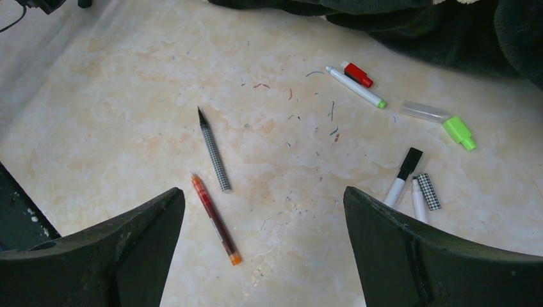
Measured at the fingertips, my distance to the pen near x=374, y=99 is 204 mm.
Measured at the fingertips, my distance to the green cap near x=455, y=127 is 221 mm.
